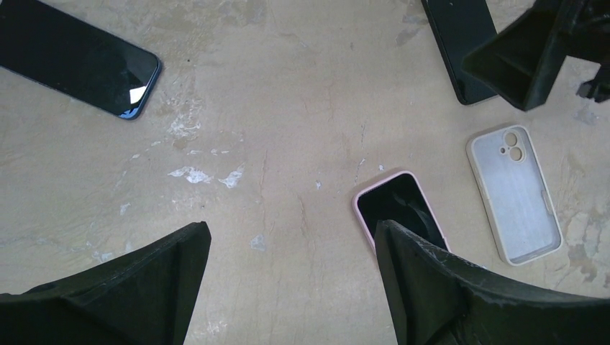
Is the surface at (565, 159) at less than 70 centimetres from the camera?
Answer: yep
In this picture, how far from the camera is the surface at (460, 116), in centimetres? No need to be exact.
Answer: 35
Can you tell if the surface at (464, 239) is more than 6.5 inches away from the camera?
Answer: yep
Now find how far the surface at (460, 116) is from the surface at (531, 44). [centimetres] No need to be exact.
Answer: 15
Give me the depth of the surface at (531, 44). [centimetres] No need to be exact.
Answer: 20
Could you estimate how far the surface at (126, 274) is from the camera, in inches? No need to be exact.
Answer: 3
